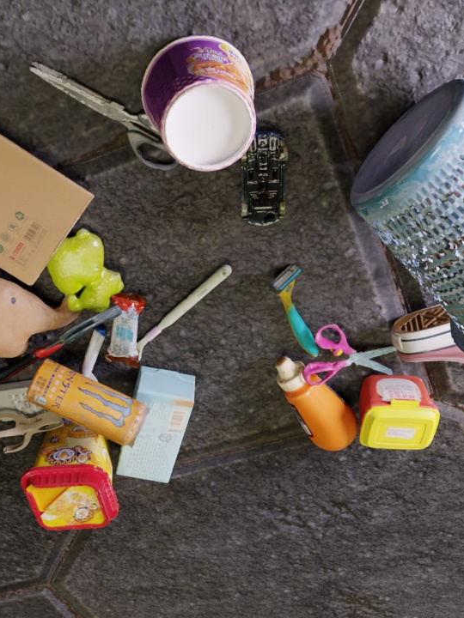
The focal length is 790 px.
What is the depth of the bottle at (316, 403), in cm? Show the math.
Edges: (276, 362), (352, 443)
Real size across the line of sight ≈ 14.2 cm
Size in the image = √((352 - 276)² + (443 - 362)²) = 111 px
Distance = focal length × real size / size in the image = 790 × 14.2 / 111 = 101.1 cm
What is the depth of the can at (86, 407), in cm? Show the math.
Edges: (33, 378), (140, 428)
Real size across the line of sight ≈ 14.6 cm
Size in the image = √((140 - 33)² + (428 - 378)²) = 118 px
Distance = focal length × real size / size in the image = 790 × 14.6 / 118 = 97.7 cm
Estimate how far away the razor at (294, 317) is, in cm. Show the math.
Edges: (290, 264), (310, 355)
Real size across the line of sight ≈ 11.1 cm
Size in the image = √((310 - 290)² + (355 - 264)²) = 93 px
Distance = focal length × real size / size in the image = 790 × 11.1 / 93 = 94.3 cm
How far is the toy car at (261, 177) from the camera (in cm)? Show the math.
Edges: (265, 130), (265, 225)
Real size across the line of sight ≈ 9.9 cm
Size in the image = 225 - 130 = 95 px
Distance = focal length × real size / size in the image = 790 × 9.9 / 95 = 82.3 cm
